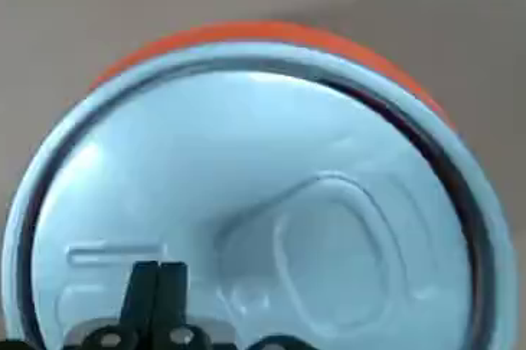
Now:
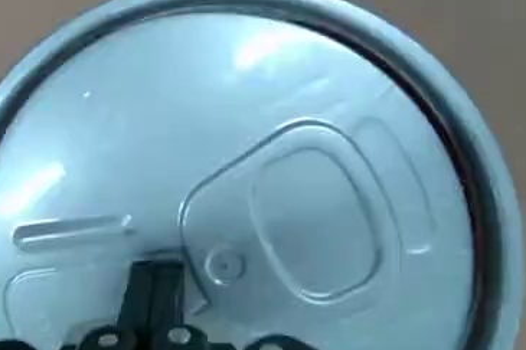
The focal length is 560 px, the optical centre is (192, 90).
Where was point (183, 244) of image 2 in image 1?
[213, 273]
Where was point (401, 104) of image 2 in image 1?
[415, 163]
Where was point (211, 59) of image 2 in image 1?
[247, 113]
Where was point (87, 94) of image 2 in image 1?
[135, 136]
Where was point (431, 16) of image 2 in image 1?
[465, 36]
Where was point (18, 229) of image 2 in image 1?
[70, 250]
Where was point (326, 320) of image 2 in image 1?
[335, 348]
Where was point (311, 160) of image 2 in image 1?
[334, 210]
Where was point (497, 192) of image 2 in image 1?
[500, 248]
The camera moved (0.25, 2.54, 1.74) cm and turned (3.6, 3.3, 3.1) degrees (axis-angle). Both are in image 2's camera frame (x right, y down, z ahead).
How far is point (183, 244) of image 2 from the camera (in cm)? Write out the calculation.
Match in image 1: (213, 273)
Lens distortion: small
Without the rotation = (213, 273) rotated by (-3.6, -3.3, -3.1) degrees = (192, 312)
Disparity in y = 312 - 244 = 68 px
Pixels from centre = 312 - 90 = 222 px
Depth = (focal length · move down - pixels from centre · move ahead) / disparity = (560 · 2.54 - 222 · 1.74) / 68 = (1422.4 - 386.28) / 68 = 1036.12 / 68 = 15.2 cm
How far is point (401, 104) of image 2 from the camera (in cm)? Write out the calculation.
Match in image 1: (415, 163)
Lens distortion: small
Without the rotation = (415, 163) rotated by (-3.6, -3.3, -3.1) degrees = (385, 186)
Disparity in y = 186 - 104 = 82 px
Pixels from centre = 186 - 90 = 96 px
Depth = (focal length · move down - pixels from centre · move ahead) / disparity = (560 · 2.54 - 96 · 1.74) / 82 = (1422.4 - 167.04) / 82 = 1255.36 / 82 = 15.3 cm
